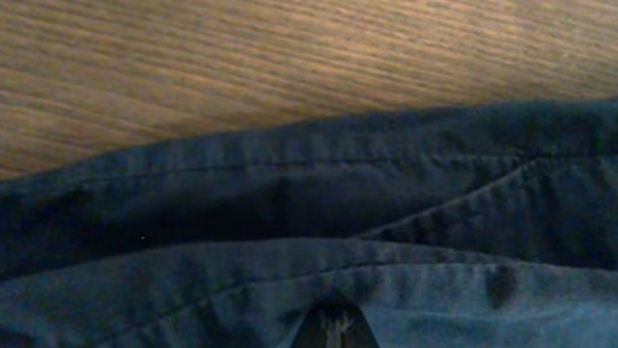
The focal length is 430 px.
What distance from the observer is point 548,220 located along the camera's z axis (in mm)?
134

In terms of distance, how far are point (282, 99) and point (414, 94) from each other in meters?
0.042

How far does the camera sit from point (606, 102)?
5.25 inches

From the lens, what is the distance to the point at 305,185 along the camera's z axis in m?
0.132

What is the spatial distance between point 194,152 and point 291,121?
0.031 m

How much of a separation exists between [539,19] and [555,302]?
0.091 metres

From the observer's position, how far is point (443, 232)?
0.134 metres

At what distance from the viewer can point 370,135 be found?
0.133 metres

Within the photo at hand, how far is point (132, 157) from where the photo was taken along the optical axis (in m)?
0.133

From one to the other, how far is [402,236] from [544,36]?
0.081 meters

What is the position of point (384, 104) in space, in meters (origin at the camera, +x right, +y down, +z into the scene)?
(0.024, -0.022, 0.135)

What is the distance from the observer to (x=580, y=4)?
0.444 ft

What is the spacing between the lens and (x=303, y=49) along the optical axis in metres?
0.136

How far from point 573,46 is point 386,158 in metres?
0.074

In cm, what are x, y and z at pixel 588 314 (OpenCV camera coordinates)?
(8.5, 4.3, 12.4)

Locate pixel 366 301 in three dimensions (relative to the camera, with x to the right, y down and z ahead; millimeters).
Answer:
(16, 36, 119)

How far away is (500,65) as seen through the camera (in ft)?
0.443
